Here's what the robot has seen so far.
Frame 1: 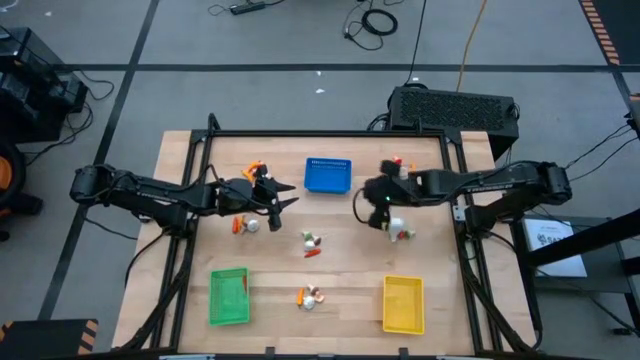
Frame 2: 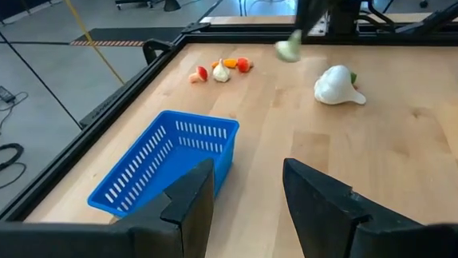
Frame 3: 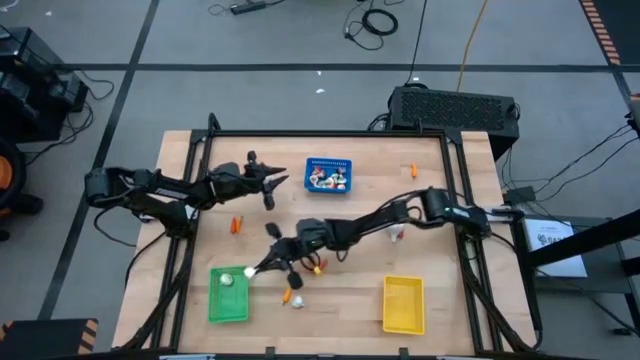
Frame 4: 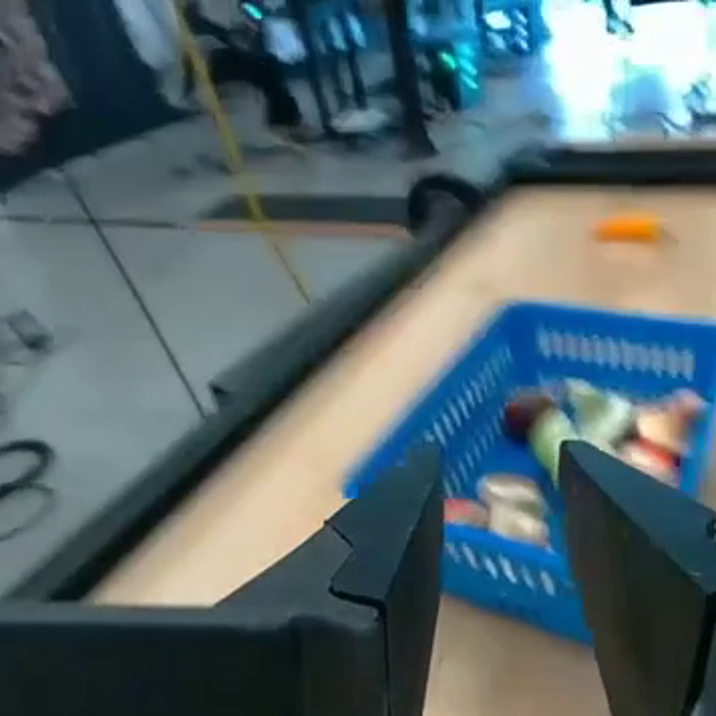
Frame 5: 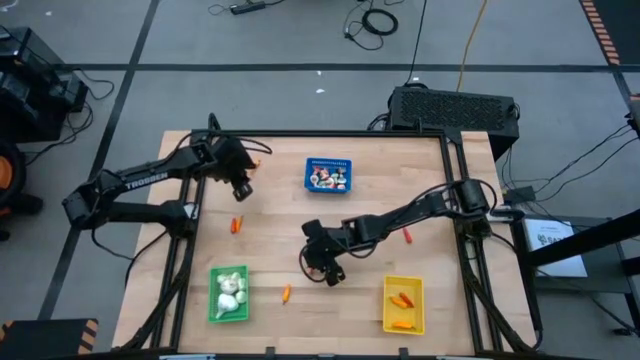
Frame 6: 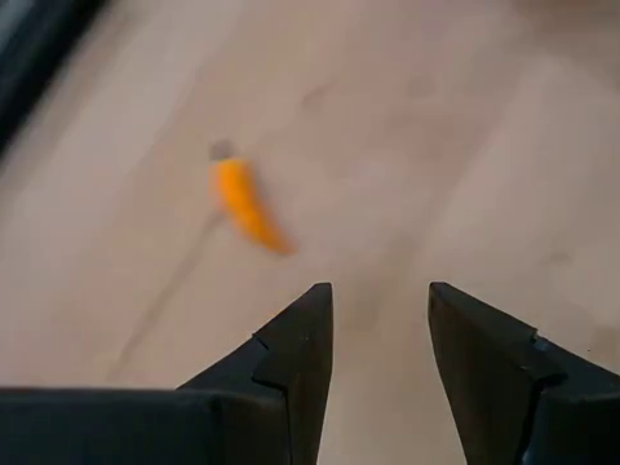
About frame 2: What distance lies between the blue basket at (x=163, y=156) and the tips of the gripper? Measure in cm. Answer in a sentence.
It measures 26.1 cm.

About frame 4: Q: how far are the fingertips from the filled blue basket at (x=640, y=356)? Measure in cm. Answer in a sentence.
The filled blue basket at (x=640, y=356) is 21.6 cm away.

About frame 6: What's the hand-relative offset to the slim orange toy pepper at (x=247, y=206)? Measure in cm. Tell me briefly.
About 5.6 cm left, 0.1 cm up and 9.4 cm forward.

